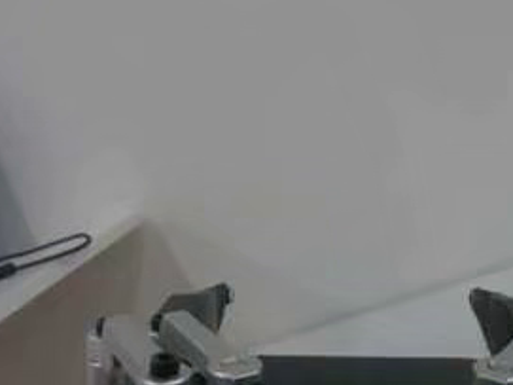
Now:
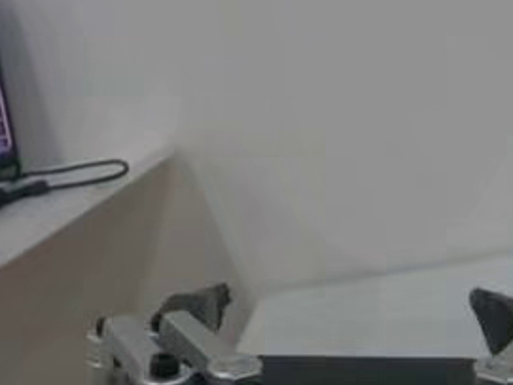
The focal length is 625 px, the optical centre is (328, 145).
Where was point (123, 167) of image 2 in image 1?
[86, 239]
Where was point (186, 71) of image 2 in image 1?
[144, 140]
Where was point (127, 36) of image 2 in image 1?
[85, 115]
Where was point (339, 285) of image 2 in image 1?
[319, 329]
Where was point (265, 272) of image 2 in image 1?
[246, 327]
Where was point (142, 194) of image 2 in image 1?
[117, 266]
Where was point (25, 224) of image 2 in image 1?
out of view
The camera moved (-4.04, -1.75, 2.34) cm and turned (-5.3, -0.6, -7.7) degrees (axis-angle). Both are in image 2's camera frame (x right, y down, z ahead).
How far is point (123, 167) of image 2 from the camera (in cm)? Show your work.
Same point in image 1: (86, 239)
Lens distortion: small
Without the rotation = (86, 239) rotated by (5.3, 0.6, 7.7) degrees = (89, 148)
Shift in x = 89 - 123 = -34 px
Pixels from centre = 89 - 328 = -239 px
Depth = (focal length × move right - pixels from centre × move ahead) / shift = (625 × (-4.04) - (-239) × 2.34) / (-34) = (-2525 - (-559.26)) / (-34) = -1965.74 / (-34) = 57.8 cm
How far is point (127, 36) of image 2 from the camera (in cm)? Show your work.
Same point in image 1: (85, 115)
Lens distortion: small
Without the rotation = (85, 115) rotated by (5.3, 0.6, 7.7) degrees = (100, 25)
Shift in x = 100 - 127 = -27 px
Pixels from centre = 100 - 328 = -228 px
Depth = (focal length × move right - pixels from centre × move ahead) / shift = (625 × (-4.04) - (-228) × 2.34) / (-27) = (-2525 - (-533.52)) / (-27) = -1991.48 / (-27) = 73.8 cm
